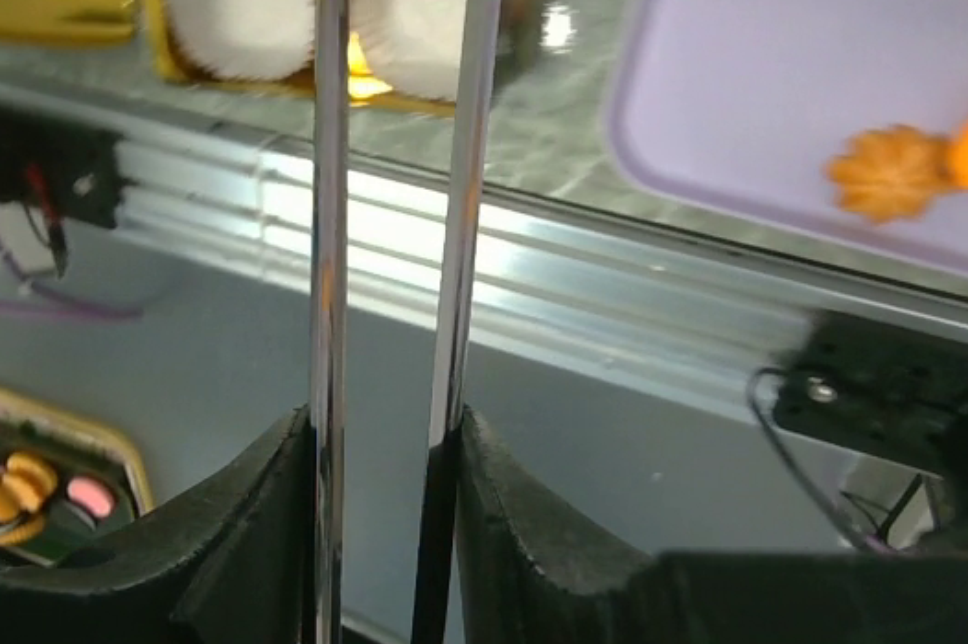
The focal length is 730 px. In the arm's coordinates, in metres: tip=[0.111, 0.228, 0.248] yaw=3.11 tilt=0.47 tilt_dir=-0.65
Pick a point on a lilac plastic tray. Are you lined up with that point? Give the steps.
Lilac plastic tray: pixel (803, 23)
Spot straight below the gripper: (604, 102)
Gap right in the image ≈ 0.073 m
Gap up in the image ≈ 0.039 m
Image right, in the arm's axes = (cos(yaw), sin(yaw)) = (cos(3.11), sin(3.11)) = (-1.000, 0.032)
Image up, in the arm's axes = (-sin(yaw), cos(yaw)) = (-0.032, -1.000)
Move = gap right · image right + gap up · image up = 0.073 · (-1.000, 0.032) + 0.039 · (-0.032, -1.000) = (-0.074, -0.037) m
Goal = tip + move = (0.111, 0.228) + (-0.074, -0.037) = (0.037, 0.191) m
Length of the move = √((-0.074)² + (-0.037)²) = 0.083 m
Lined up (within 0.02 m)? 0.083 ≥ 0.02, so no
